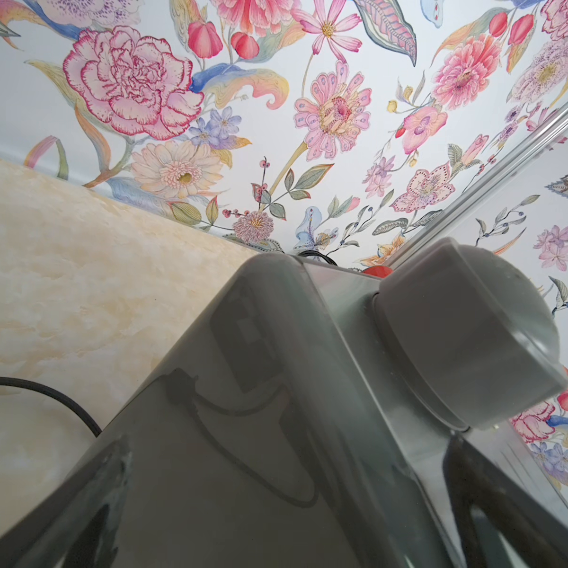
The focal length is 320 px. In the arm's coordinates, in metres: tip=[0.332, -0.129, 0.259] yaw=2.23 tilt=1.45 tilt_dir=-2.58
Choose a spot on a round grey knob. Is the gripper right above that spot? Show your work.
Round grey knob: pixel (462, 312)
Where the gripper would land: (289, 457)
Gap right in the image ~ 0.040 m
Gap up in the image ~ 0.042 m
Image right, in the arm's axes = (cos(yaw), sin(yaw)) = (cos(2.23), sin(2.23)) = (-0.612, 0.790)
Image up, in the arm's axes = (-sin(yaw), cos(yaw)) = (-0.790, -0.612)
Move = gap right * image right + gap up * image up = 0.040 * (-0.612, 0.790) + 0.042 * (-0.790, -0.612) = (-0.058, 0.006) m
New position = tip + move = (0.332, -0.129) + (-0.058, 0.006) = (0.274, -0.123) m
Distance to move = sqrt((-0.058)**2 + 0.006**2) = 0.058 m
Lined up (within 0.02 m)? 0.058 >= 0.02, so no
